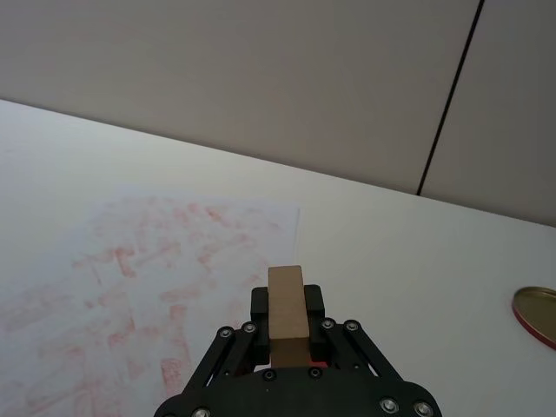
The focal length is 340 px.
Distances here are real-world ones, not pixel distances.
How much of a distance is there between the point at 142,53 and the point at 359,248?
396 millimetres

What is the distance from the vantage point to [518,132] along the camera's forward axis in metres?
0.39

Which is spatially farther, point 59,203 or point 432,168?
point 432,168

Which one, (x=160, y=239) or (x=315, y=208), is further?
(x=315, y=208)

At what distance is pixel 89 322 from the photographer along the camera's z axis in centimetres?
22.6

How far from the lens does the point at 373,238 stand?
336 millimetres

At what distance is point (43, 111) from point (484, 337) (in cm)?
66.9

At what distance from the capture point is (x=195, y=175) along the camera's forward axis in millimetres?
409

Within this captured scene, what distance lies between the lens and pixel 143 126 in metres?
0.53

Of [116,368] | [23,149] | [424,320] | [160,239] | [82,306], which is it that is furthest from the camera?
[23,149]

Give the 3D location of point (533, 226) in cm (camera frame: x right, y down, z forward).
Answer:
(29.0, 2.0, 38.6)

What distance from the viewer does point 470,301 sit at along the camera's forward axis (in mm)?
278

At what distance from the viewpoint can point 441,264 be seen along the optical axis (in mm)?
313

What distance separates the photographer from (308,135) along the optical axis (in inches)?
18.14

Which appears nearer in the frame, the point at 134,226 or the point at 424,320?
the point at 424,320

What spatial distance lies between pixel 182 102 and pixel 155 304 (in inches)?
13.15

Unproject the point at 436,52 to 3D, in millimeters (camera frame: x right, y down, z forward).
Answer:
(172, -172, 373)

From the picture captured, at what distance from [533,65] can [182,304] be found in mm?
413

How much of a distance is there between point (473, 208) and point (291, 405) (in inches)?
16.64

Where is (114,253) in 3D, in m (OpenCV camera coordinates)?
(-0.138, 0.037, 0.283)

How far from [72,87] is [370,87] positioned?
1.489ft

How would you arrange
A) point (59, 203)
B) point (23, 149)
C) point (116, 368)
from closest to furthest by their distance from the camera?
point (116, 368)
point (59, 203)
point (23, 149)

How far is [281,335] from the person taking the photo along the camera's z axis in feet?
0.47
